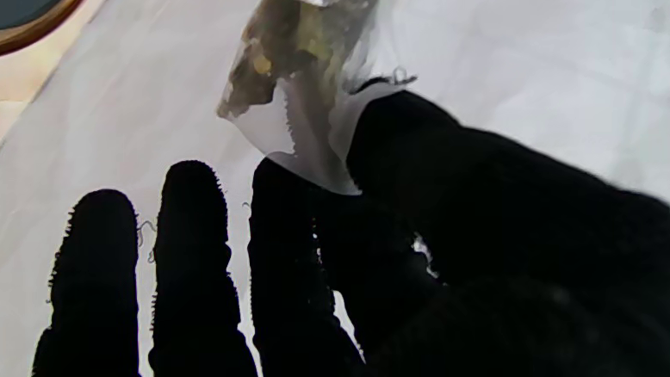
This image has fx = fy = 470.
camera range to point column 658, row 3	38.5 cm
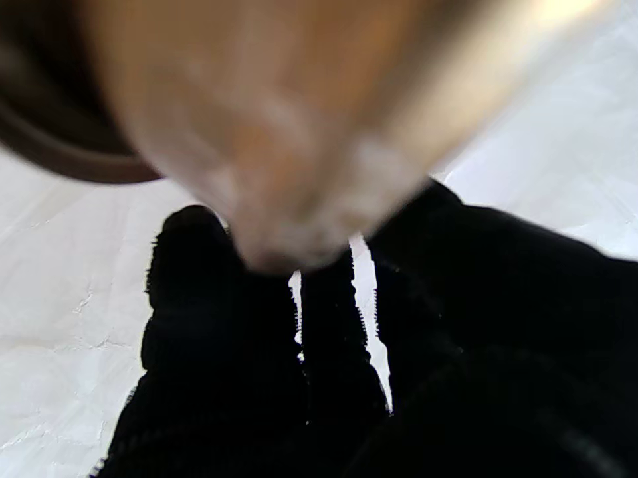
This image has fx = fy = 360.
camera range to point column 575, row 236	29.7 cm
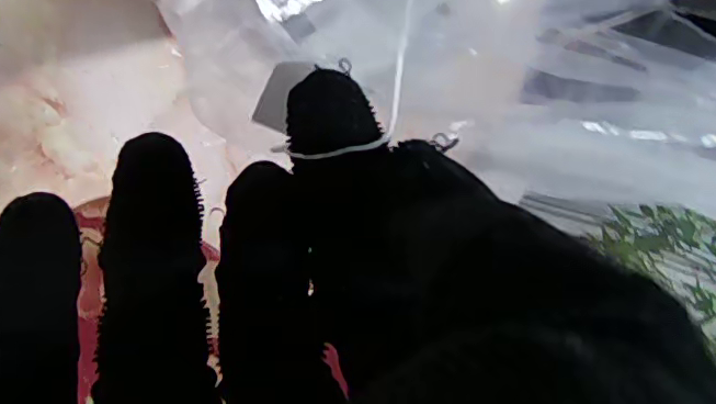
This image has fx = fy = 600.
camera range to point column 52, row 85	22.4 cm
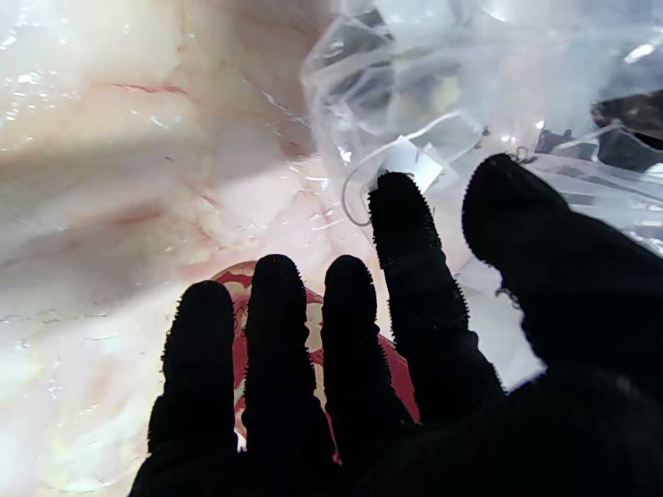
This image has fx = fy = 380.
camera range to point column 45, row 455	22.8 cm
